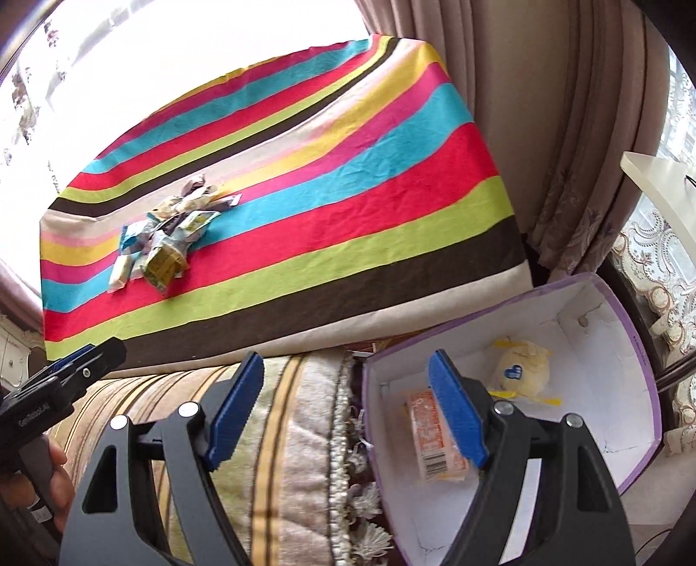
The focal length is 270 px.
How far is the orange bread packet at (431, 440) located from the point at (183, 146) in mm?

721

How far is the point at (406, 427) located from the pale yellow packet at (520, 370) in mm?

138

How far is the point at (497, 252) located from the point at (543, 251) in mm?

791

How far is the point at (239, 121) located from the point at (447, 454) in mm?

692

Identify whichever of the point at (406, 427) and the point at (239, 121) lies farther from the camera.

point at (239, 121)

